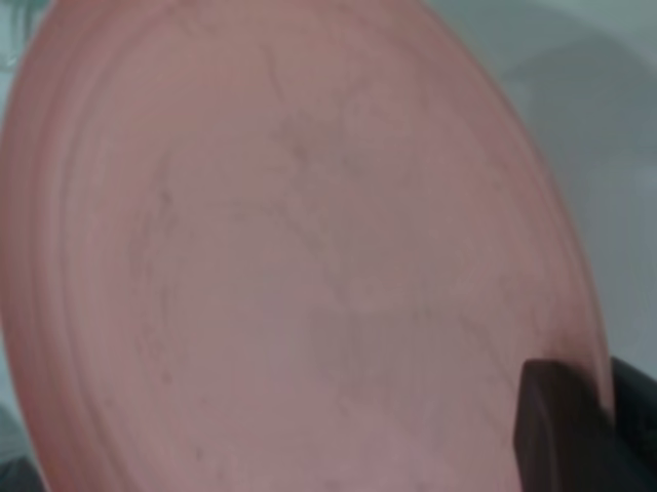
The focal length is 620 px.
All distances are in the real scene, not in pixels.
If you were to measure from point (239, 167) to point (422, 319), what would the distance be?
0.065 meters

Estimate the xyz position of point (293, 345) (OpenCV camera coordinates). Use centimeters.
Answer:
(-0.8, 2.6, 16.9)

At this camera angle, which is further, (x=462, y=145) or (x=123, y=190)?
(x=123, y=190)

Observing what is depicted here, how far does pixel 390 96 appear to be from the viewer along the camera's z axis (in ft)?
0.452

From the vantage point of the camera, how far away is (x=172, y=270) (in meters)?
0.194

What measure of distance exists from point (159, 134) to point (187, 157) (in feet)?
0.042

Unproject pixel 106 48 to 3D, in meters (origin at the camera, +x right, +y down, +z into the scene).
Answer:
(-0.064, -0.060, 0.186)

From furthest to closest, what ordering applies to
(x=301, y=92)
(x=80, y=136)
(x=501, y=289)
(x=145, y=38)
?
1. (x=80, y=136)
2. (x=145, y=38)
3. (x=301, y=92)
4. (x=501, y=289)

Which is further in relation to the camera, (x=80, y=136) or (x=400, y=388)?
(x=80, y=136)

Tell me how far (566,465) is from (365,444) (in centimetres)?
7.7

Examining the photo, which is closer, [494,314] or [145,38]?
[494,314]

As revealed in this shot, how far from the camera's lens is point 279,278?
168 millimetres

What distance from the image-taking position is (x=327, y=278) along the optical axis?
158 millimetres

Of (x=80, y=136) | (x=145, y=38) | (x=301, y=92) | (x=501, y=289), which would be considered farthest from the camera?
(x=80, y=136)

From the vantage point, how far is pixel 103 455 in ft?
0.720

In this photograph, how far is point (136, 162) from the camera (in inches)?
7.65

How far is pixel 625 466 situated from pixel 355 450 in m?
0.083

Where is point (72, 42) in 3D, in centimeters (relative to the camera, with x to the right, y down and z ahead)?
(-7.5, -6.3, 18.9)

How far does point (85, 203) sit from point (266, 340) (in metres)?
0.084

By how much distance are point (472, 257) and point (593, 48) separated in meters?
0.092

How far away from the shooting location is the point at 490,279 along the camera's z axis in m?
0.131

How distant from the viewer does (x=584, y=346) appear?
0.120 meters

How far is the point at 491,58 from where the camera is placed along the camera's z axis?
0.669 ft
